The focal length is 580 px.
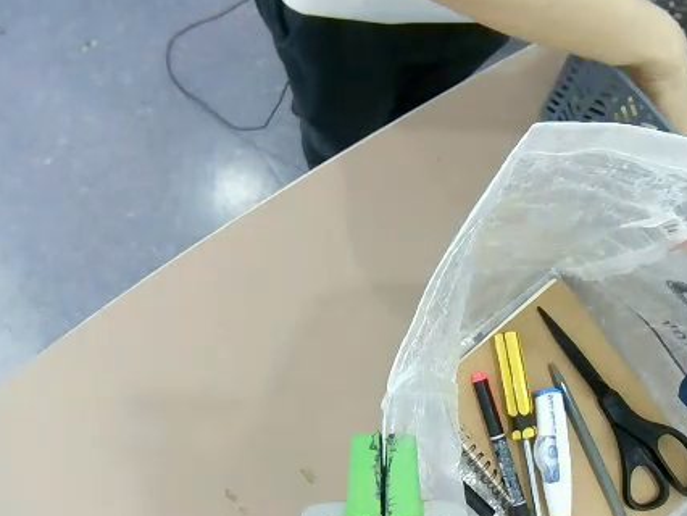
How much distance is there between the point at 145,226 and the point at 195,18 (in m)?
0.600

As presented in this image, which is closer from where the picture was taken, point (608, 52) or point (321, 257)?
point (608, 52)

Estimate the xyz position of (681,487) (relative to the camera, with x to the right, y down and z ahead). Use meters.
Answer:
(0.257, 0.173, 0.369)

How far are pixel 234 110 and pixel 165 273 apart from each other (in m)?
1.054

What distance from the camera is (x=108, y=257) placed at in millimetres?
1313

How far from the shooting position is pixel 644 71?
1.107 ft

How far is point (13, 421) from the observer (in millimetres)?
400

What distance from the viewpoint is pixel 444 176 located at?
1.500ft

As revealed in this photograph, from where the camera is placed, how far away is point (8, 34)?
147.8cm

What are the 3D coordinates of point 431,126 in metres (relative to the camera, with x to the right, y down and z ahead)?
(0.071, -0.108, 0.468)

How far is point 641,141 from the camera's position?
168 millimetres

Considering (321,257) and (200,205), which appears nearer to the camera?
(321,257)

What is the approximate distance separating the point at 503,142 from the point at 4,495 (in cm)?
49.9

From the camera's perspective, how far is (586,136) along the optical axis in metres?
0.170

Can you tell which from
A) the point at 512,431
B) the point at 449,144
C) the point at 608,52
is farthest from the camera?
the point at 449,144

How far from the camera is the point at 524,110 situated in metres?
0.476

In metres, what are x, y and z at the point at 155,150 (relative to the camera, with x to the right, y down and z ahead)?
(-0.463, -0.267, 1.379)

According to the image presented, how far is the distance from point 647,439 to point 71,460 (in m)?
0.437

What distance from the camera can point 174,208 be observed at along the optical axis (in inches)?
52.83

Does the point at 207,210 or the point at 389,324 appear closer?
the point at 389,324

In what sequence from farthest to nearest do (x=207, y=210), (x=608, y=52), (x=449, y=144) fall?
(x=207, y=210)
(x=449, y=144)
(x=608, y=52)

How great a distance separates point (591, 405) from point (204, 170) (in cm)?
114.3

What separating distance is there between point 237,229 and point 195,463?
17.7cm
